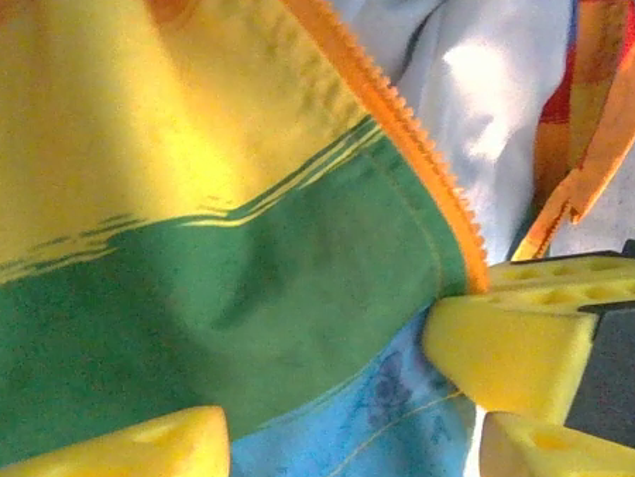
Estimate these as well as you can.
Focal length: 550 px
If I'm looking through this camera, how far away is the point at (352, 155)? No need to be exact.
Looks like 5 inches.
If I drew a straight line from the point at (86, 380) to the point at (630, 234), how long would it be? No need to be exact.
The distance is about 21 inches.
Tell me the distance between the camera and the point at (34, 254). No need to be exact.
About 6 inches from the camera.
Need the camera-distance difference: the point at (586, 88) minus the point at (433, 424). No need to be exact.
Estimated 9 inches.
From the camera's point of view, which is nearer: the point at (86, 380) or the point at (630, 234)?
I'd say the point at (86, 380).
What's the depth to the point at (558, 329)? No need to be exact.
Close to 5 inches.
